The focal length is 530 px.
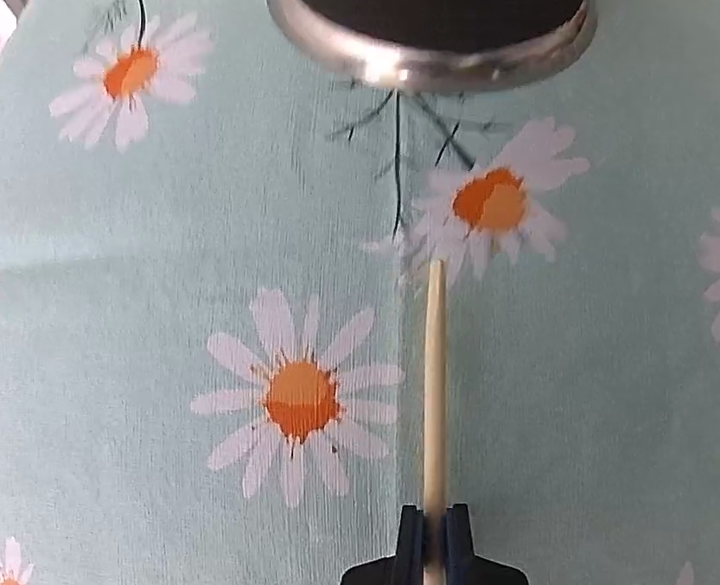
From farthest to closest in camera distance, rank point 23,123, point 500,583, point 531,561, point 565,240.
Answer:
point 23,123 > point 565,240 > point 531,561 > point 500,583

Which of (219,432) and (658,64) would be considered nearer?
(219,432)

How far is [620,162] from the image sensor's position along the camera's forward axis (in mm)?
152

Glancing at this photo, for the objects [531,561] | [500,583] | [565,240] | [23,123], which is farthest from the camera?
[23,123]

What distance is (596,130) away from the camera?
155mm

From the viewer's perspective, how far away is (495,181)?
15.0cm

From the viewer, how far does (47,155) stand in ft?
0.534

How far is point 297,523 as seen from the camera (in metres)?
0.127

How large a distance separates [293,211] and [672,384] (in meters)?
0.119

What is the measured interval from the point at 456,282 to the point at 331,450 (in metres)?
0.055

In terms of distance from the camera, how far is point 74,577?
125mm

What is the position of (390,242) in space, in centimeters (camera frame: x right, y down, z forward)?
(0.8, -1.4, 14.6)

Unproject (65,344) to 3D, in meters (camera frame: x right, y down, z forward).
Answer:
(-0.089, 0.012, 0.144)

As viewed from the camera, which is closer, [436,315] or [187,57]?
[436,315]

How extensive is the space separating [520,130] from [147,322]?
12.3 cm

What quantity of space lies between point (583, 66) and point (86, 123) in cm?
17.1

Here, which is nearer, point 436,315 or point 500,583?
point 500,583

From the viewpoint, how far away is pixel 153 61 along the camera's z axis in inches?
6.70

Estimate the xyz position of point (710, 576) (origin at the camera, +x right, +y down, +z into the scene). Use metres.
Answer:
(0.102, 0.081, 0.116)

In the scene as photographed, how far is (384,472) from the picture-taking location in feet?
0.426

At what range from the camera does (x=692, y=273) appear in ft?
0.463

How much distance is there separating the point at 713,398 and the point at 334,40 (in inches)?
6.35

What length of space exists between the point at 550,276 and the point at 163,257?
0.360ft
